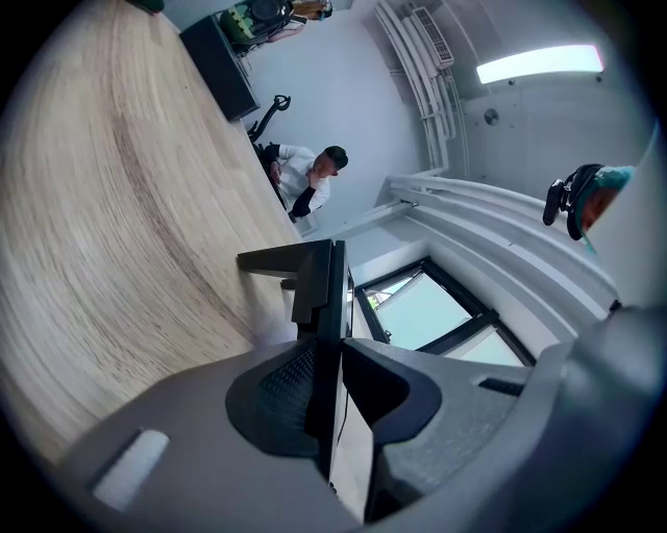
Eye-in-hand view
Prompt: ok so the surface at 227,327 and the surface at 455,149, which one is further away from the camera in this shot
Response: the surface at 455,149

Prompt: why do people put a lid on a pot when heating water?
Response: It traps heat so the water boils sooner.

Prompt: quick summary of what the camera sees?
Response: A tilted fisheye view of a room with a wood-grain surface, a seated person in a white top, a window, ceiling pipes and grey and black gripper parts up close.

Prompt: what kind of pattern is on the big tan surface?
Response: It has a streaky wood-grain pattern.

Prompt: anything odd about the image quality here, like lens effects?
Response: Strong fisheye distortion with dark corners

Prompt: Say how far the surface at 421,285 is from the point at pixel 314,284. [meters]
Response: 1.78 m

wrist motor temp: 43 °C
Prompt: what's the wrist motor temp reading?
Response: 43 °C

